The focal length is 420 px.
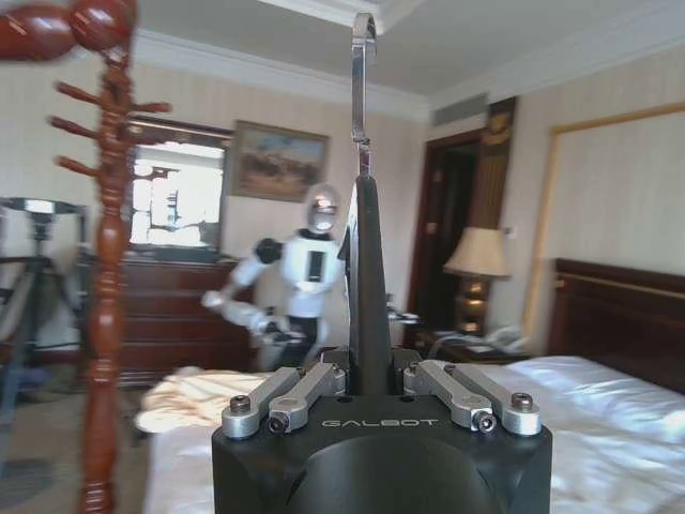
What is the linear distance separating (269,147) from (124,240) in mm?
2628

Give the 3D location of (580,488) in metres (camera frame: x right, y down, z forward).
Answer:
(0.644, 0.616, 1.142)

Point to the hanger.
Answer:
[369,278]

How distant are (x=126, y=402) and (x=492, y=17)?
10.569ft

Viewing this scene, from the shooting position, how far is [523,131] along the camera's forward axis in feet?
9.46

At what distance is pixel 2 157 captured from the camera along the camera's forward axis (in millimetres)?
2899

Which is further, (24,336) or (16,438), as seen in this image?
(16,438)

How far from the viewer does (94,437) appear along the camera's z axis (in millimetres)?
1115

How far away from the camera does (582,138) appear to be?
2454mm

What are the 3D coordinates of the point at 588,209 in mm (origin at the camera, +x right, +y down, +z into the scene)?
(1390, -307, 2393)

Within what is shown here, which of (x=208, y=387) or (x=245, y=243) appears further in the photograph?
(x=245, y=243)

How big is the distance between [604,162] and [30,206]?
2.81 metres

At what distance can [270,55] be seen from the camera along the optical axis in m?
3.32

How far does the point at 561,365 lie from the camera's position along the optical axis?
2.11 m

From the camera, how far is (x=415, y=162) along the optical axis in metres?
4.07

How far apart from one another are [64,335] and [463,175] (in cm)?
359.1

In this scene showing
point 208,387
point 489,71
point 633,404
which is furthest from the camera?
point 489,71

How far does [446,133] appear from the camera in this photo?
147.25 inches
